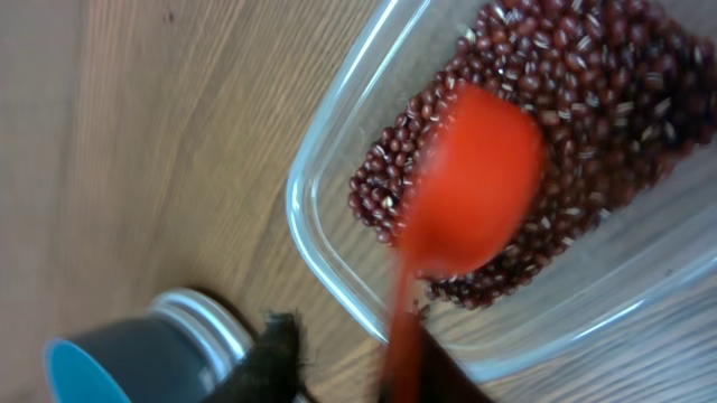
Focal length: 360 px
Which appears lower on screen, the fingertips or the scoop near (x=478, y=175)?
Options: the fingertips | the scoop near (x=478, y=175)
the fingertips
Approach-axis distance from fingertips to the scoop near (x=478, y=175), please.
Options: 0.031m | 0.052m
0.052m
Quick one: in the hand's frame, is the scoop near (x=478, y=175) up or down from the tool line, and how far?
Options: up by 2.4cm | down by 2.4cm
up by 2.4cm
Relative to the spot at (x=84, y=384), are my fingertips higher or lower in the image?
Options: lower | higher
higher
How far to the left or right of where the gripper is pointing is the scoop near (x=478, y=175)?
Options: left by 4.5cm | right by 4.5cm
right by 4.5cm
